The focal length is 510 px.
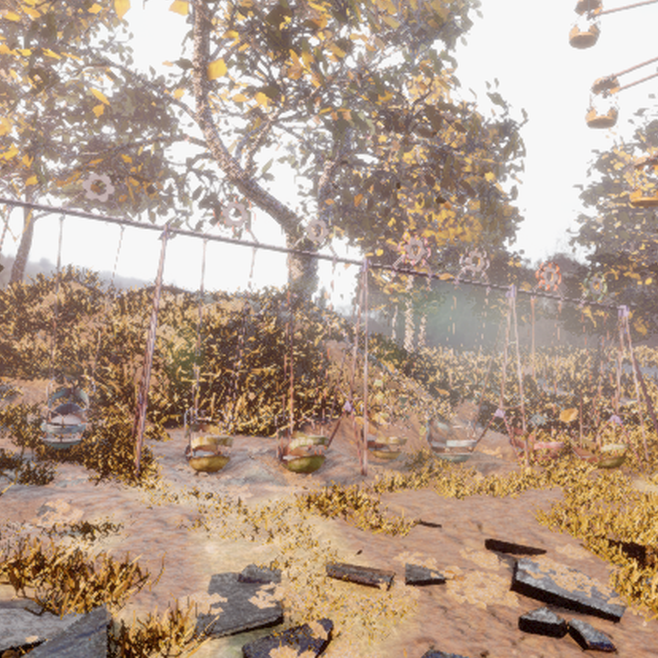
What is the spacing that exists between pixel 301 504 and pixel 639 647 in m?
6.61

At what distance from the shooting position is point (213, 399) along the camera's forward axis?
18.0 m

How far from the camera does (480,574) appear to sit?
29.8 ft

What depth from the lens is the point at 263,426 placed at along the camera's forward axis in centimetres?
1764

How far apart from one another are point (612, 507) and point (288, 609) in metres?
9.91

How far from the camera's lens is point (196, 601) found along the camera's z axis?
737 centimetres

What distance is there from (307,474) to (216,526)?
18.8ft

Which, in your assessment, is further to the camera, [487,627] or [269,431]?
[269,431]

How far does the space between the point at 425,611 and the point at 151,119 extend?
4501cm

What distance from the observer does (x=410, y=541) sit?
10340mm

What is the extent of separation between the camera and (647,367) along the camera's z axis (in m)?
56.3

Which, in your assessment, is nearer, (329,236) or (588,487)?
(588,487)

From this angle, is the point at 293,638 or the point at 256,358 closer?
the point at 293,638

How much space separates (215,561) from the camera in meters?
8.64

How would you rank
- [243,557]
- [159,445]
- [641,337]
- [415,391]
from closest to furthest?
1. [243,557]
2. [159,445]
3. [415,391]
4. [641,337]

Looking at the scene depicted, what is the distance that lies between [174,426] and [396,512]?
9.32 m

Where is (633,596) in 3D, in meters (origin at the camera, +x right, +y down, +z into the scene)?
(5.09, 4.44, 8.74)

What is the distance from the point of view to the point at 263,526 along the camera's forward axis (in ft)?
33.6

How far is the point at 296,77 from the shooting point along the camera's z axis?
830 inches

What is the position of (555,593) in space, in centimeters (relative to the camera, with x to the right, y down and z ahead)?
(364, 421, 843)

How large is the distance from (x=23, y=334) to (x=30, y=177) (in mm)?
7510

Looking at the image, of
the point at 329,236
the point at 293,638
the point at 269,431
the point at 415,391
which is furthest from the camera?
the point at 329,236

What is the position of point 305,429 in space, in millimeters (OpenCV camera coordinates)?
(-870, 3842, 20054)
